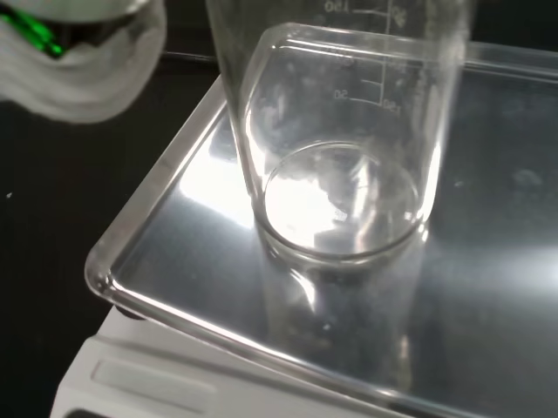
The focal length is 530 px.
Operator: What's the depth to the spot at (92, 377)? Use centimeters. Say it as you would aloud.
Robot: seventeen centimetres
